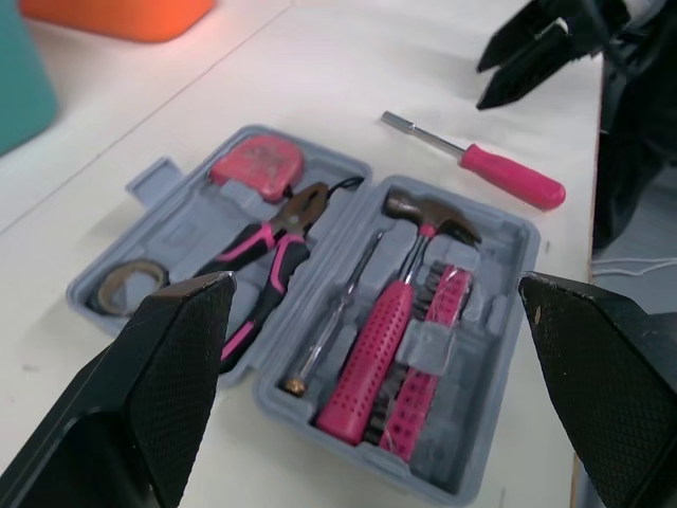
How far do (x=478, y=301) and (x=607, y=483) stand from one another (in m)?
0.198

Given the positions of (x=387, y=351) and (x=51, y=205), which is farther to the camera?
(x=51, y=205)

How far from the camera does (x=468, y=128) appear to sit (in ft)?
1.309

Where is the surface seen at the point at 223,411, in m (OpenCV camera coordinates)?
(-0.063, 0.085, 0.224)

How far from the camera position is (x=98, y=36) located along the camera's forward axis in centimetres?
46.7

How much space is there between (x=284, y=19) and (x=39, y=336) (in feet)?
1.490

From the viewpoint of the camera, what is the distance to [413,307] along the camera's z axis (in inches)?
10.18

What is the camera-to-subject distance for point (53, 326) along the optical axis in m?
0.248

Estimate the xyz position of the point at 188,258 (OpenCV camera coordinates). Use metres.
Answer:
(-0.100, 0.003, 0.274)

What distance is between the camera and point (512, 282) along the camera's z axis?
0.904 feet

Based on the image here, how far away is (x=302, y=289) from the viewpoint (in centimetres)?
25.5

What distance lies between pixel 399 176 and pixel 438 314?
0.395 ft

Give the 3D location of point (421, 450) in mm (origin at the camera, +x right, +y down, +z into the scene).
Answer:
(41, 100, 211)

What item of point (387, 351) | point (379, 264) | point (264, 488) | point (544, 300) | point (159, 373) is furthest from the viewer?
point (379, 264)

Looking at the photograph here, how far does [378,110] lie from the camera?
0.406m

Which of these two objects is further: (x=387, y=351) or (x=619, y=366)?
(x=387, y=351)

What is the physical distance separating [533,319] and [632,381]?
3.3 cm

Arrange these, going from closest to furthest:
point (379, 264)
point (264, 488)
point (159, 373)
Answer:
point (159, 373)
point (264, 488)
point (379, 264)

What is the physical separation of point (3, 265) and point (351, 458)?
0.259 meters

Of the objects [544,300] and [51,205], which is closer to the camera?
[544,300]

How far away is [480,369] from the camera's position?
0.784 ft

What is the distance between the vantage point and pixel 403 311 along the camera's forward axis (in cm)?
25.1

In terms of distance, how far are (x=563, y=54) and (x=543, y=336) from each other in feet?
1.052
